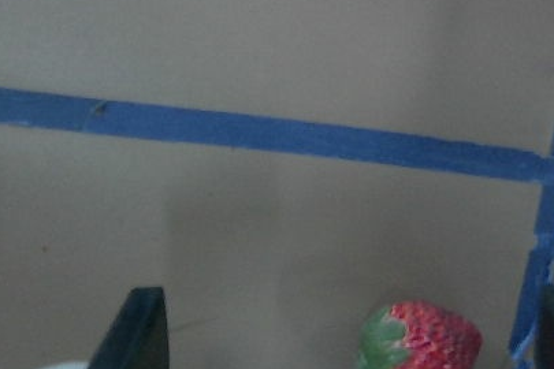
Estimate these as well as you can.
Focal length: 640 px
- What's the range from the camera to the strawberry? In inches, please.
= 7.1
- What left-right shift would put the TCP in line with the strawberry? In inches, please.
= 0.8 to the right
